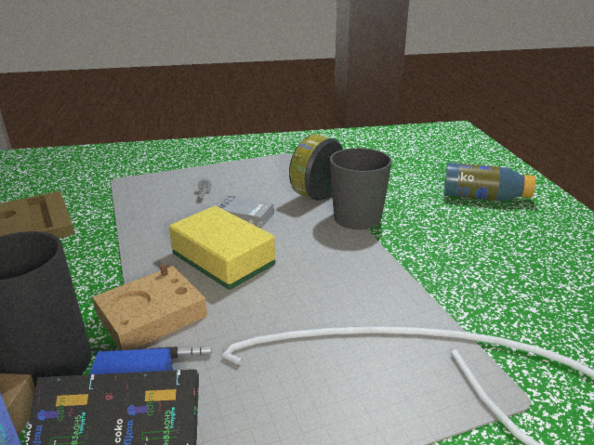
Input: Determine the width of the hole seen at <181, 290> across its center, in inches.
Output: 0.5
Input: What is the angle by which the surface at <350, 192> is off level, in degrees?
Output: 85
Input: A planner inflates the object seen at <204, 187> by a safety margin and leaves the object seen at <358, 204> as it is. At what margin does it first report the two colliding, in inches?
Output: 6.9
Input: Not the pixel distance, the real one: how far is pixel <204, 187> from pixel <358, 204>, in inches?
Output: 8.9
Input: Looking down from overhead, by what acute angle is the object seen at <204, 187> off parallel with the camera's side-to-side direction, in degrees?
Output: 89
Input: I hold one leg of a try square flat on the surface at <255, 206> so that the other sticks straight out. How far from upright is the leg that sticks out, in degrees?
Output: 0
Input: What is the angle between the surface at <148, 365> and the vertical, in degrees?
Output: 90
